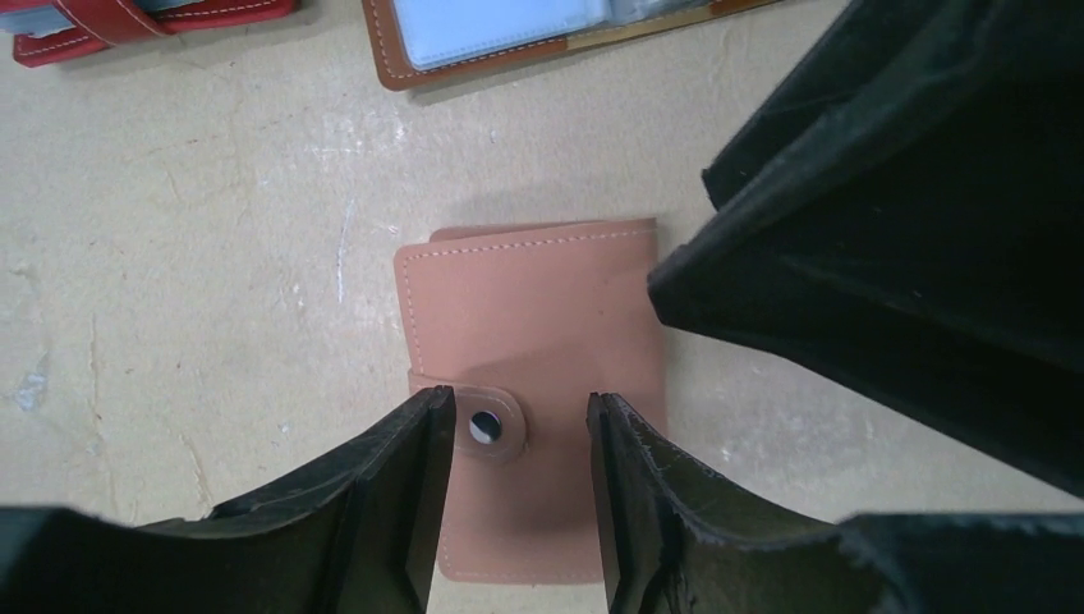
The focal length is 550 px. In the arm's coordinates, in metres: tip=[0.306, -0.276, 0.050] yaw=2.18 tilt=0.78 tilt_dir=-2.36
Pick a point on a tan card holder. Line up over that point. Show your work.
Tan card holder: at (532, 329)
Going straight down, the gripper lands at: (526, 395)
Error right in the picture ≈ 0.002 m
Error up in the picture ≈ 0.018 m
Picture right, in the arm's axes = (cos(yaw), sin(yaw)) = (cos(2.18), sin(2.18)) = (-0.572, 0.820)
Picture up, in the arm's axes = (-sin(yaw), cos(yaw)) = (-0.820, -0.572)
Move = error right × picture right + error up × picture up = 0.002 × (-0.572, 0.820) + 0.018 × (-0.820, -0.572) = (-0.016, -0.009) m
New position = tip + move = (0.306, -0.276) + (-0.016, -0.009) = (0.290, -0.285) m
Distance to move = √((-0.016)² + (-0.009)²) = 0.018 m
Lined up already (within 0.02 m)? 0.018 < 0.02, so yes
